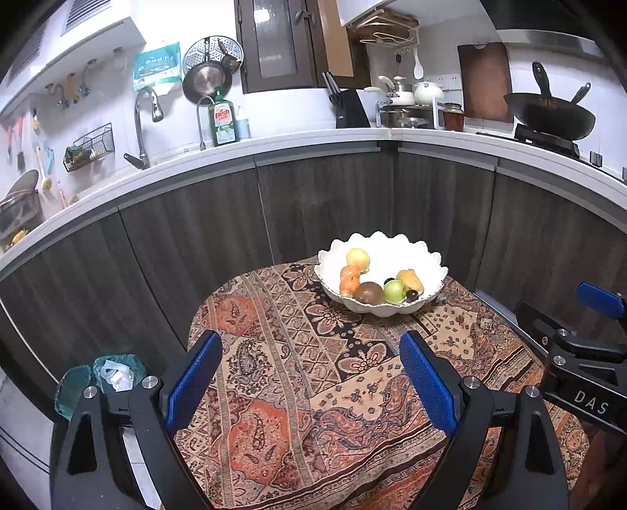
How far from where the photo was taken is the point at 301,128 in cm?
106.9

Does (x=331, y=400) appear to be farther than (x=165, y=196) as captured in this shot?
No

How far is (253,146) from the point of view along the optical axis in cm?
54.2

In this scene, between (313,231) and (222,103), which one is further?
(222,103)

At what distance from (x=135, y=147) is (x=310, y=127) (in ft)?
2.837

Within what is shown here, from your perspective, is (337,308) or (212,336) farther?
(337,308)

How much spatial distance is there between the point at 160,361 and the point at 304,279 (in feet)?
2.197

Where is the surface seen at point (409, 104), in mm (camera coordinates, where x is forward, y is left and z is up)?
(946, -502, 825)

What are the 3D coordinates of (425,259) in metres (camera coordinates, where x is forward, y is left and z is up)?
(0.525, -0.272, 0.018)

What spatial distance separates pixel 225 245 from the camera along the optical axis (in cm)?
65.6

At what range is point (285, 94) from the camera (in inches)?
37.68

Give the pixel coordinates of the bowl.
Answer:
(431, 292)

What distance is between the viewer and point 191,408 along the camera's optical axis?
0.070 meters

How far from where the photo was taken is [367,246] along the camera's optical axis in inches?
24.01

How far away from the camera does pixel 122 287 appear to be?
1.875 feet

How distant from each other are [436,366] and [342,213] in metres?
0.704

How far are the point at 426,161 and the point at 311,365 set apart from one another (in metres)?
0.597

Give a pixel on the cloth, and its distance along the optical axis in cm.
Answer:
(298, 392), 33.3 cm

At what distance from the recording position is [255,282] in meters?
0.599
